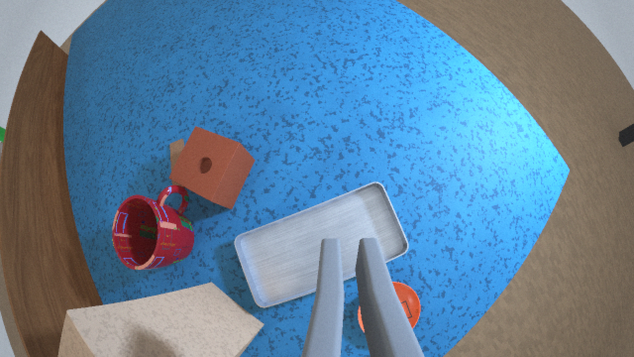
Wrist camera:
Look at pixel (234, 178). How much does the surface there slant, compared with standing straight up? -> 0 deg
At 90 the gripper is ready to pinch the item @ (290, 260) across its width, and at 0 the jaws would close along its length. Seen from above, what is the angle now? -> 22 deg
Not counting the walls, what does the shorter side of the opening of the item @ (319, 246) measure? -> 3.7 in
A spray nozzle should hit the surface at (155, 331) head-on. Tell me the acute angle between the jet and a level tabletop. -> 0 deg
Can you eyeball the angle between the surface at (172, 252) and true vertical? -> 3 deg
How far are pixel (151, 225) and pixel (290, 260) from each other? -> 8.7 in
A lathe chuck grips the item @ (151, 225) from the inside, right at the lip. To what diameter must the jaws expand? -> 3.3 in
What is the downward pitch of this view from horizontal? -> 74 deg
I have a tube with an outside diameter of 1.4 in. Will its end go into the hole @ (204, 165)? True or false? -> false
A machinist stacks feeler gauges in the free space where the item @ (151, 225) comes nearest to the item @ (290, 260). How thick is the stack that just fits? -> 2.7 in
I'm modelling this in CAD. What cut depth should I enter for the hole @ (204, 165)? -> 0.4 in
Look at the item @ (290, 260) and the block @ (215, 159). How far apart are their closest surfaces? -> 1.6 in
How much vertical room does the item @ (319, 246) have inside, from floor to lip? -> 0.7 in
